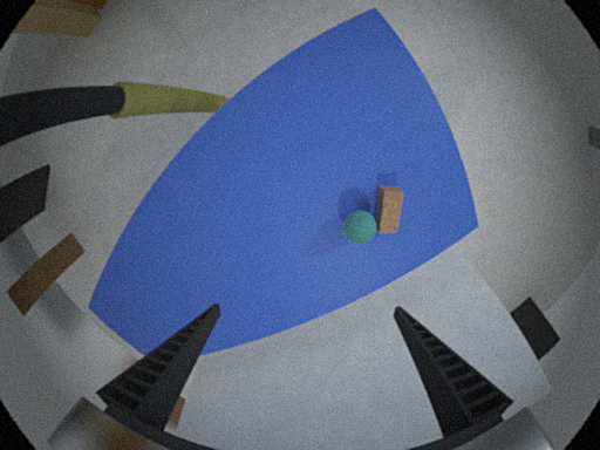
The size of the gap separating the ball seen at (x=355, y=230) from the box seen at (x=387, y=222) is 1 cm.
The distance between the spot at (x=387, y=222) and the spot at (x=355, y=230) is 8 cm.
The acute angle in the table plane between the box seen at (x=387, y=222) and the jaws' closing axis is 88 degrees.
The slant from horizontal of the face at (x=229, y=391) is 90 degrees.
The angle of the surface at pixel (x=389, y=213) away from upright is 90 degrees.
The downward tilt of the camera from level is 62 degrees.
